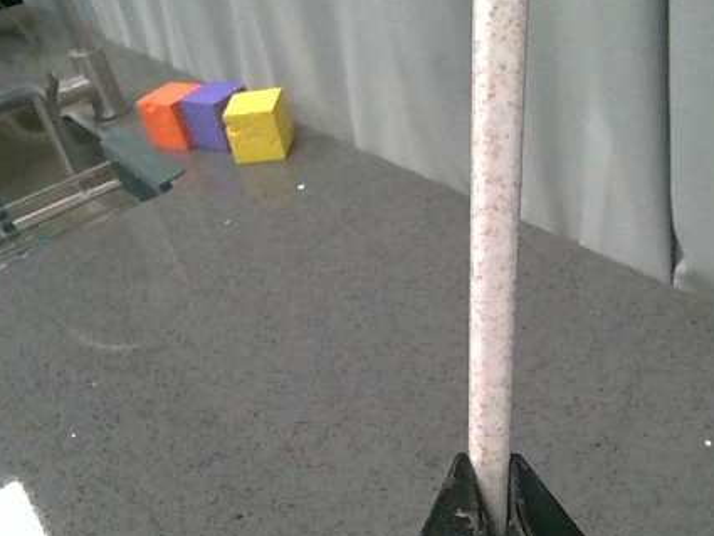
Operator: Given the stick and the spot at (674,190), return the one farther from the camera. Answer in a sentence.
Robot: Out of the stick and the spot at (674,190), the one further from the camera is the spot at (674,190).
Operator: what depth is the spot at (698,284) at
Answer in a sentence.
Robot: The spot at (698,284) has a depth from the camera of 47.2 cm.
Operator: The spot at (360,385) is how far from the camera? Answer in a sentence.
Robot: The distance between the lens and the spot at (360,385) is 47.2 cm.
